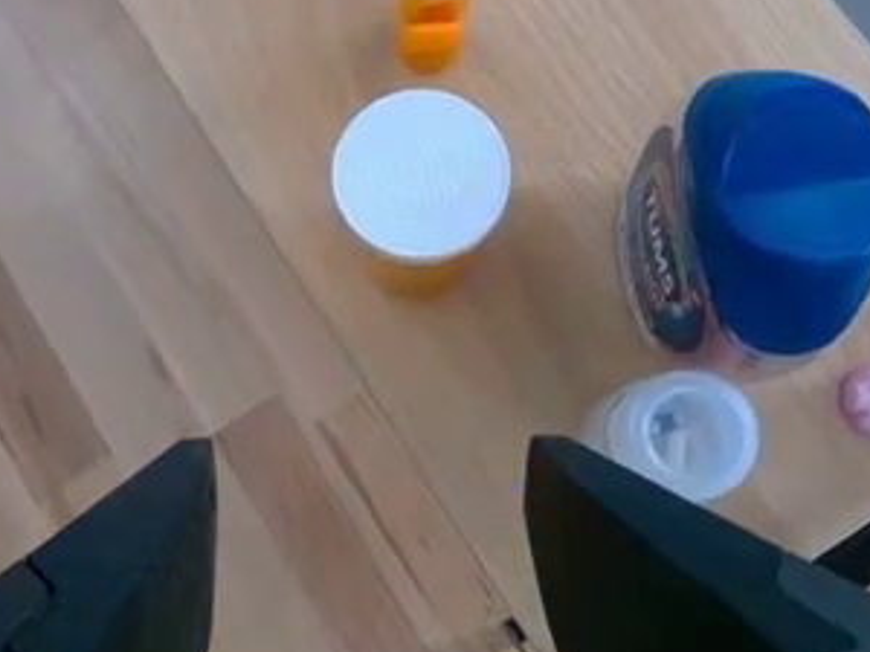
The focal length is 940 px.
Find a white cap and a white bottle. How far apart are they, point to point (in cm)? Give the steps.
White cap: pixel (424, 155), depth ≈ 23.8 cm
White bottle: pixel (674, 427), depth ≈ 23.6 cm
Difference in the image plane ≈ 9.3 cm
Depth difference = 23.8 - 23.6 = 0.2 cm
Straight-line distance = sqrt(difference in the image plane^2 + depth difference^2) = sqrt(9.3^2 + 0.2^2) = 9.3 cm
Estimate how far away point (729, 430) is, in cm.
23.1
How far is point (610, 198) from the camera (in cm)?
29.9
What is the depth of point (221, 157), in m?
0.313
